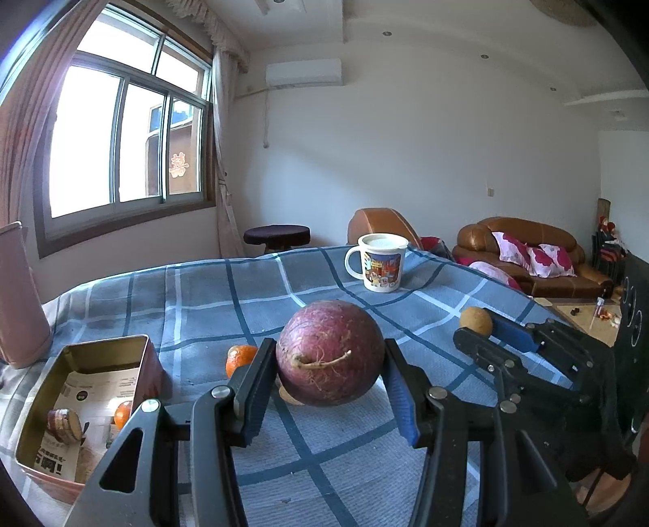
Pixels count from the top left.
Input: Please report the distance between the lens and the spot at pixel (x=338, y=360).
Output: 8.8 cm.
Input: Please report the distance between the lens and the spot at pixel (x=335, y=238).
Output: 264.4 cm.
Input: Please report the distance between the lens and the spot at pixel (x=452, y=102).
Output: 197.3 cm.
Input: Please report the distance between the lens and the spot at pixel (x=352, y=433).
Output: 18.5 cm.
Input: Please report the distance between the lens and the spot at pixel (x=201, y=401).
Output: 6.8 cm.
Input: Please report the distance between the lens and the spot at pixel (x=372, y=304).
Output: 43.1 cm.
